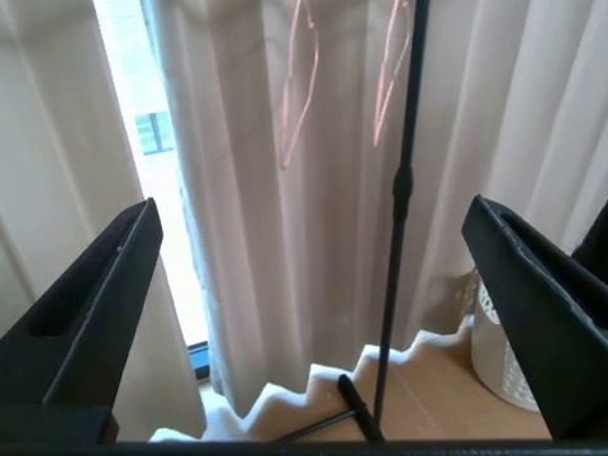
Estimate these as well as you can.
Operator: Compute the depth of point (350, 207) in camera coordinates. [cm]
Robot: 94.5 cm
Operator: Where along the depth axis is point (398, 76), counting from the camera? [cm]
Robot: 85.6 cm
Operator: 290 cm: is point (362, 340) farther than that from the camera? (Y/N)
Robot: N
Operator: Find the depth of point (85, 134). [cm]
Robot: 67.0 cm
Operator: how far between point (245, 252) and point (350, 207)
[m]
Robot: 0.259 m
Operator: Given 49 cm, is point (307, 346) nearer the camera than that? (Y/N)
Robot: N
